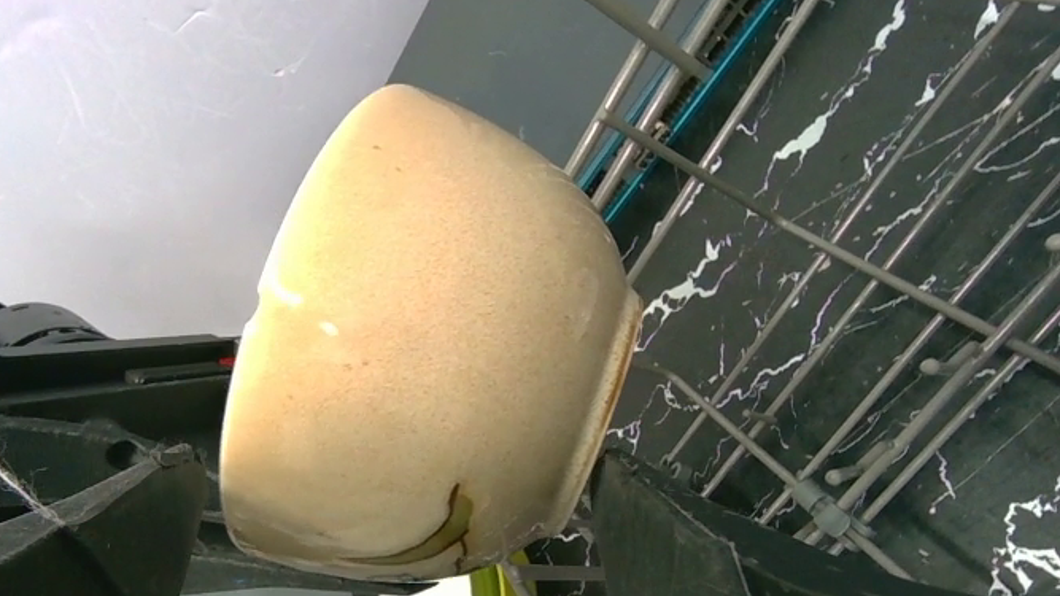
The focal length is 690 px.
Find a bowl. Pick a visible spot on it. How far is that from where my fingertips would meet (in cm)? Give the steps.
Where the fingertips would meet: pixel (392, 462), depth ≈ 14.9 cm
Bowl: pixel (439, 337), depth ≈ 11.8 cm
Ahead = object depth - fingertip depth = 11.8 - 14.9 = -3.1 cm
Right of the fingertips ≈ 1.0 cm
Down from the fingertips ≈ -2.5 cm
Straight-line distance = √(ahead² + right² + down²) = √((-3.1)² + 1.0² + (-2.5)²) = 4.1 cm
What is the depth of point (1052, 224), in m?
0.264
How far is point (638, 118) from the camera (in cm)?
39.0
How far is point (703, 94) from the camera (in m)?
0.396
